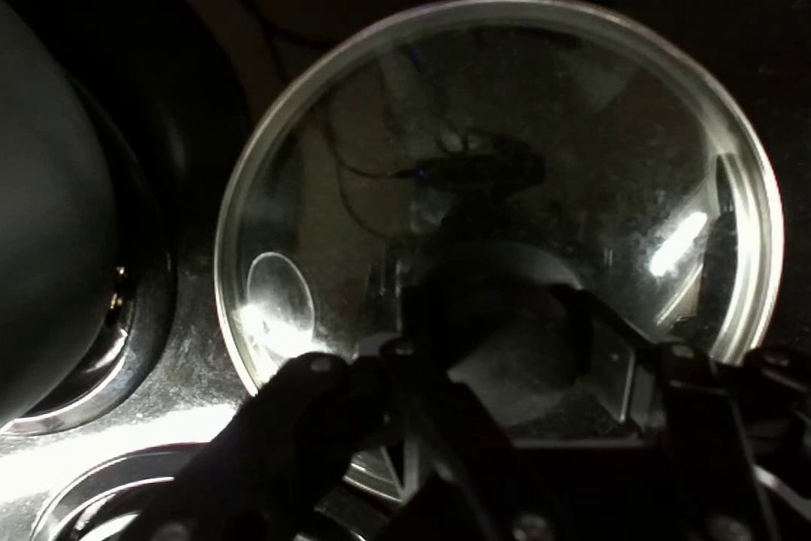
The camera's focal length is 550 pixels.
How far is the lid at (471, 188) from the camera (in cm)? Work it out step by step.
Real span ≈ 19.1 cm
Edge pixels: (223, 203), (771, 172)
Span in pixels = √((771 − 223)² + (203 − 172)²) = 549 px
Distance = focal length × real span ÷ span in pixels = 550 × 19.1 ÷ 549 = 19.1 cm
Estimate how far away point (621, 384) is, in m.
0.131
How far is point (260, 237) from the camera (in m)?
0.216
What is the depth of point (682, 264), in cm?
20.5
